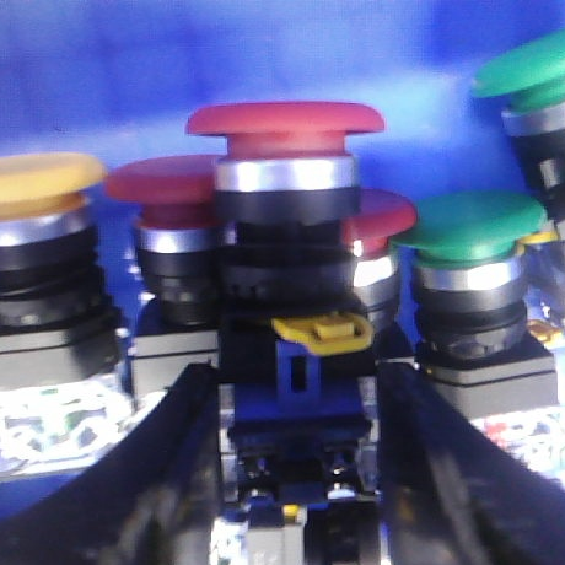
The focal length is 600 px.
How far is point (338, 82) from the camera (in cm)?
16.2
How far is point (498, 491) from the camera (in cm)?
7.1
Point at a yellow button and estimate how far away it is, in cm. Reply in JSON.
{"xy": [16, 178], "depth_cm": 12.7}
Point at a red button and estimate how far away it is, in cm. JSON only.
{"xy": [285, 120], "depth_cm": 11.2}
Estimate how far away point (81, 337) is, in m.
0.143
